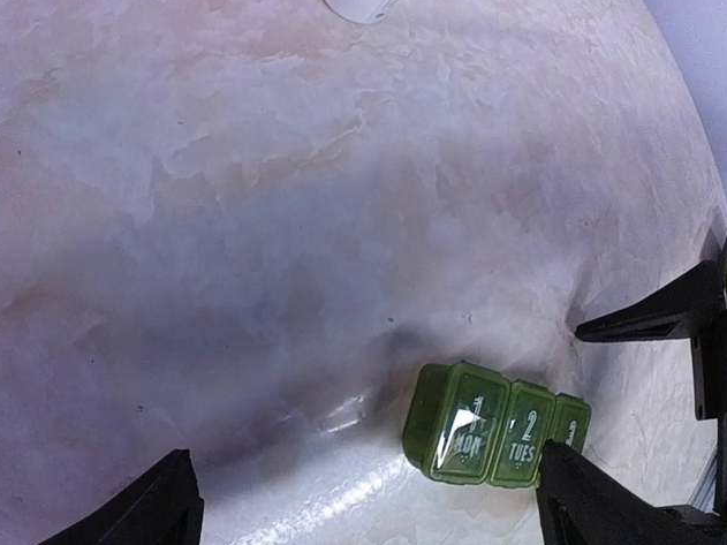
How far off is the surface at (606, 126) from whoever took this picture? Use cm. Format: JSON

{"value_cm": 24}

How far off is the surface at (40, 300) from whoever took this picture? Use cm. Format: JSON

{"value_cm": 10}

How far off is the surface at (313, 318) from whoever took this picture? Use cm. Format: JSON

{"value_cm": 13}

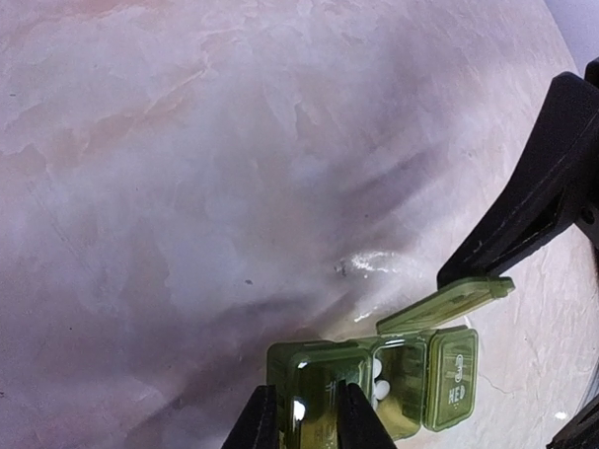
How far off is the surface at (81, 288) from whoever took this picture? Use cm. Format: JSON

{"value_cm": 9}

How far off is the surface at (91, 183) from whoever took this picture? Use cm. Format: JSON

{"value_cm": 9}

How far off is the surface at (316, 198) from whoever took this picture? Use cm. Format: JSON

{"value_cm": 13}

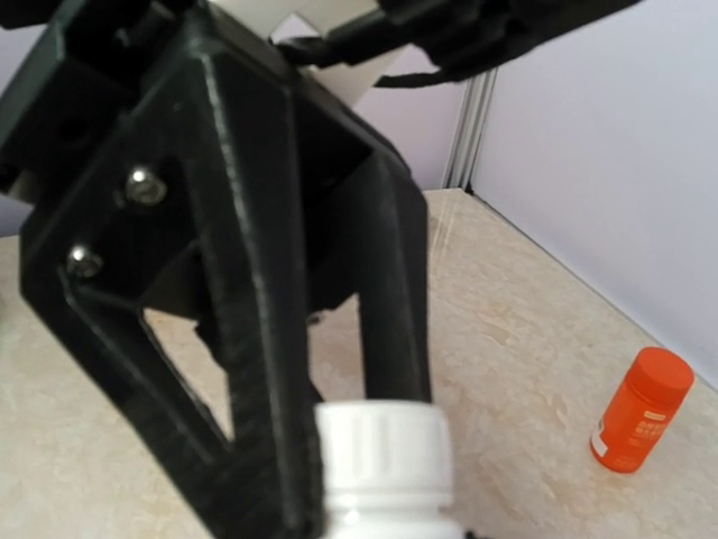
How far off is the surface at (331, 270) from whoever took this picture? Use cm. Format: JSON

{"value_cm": 13}

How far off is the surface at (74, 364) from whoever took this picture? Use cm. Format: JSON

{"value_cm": 48}

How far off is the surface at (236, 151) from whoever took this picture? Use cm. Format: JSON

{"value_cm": 8}

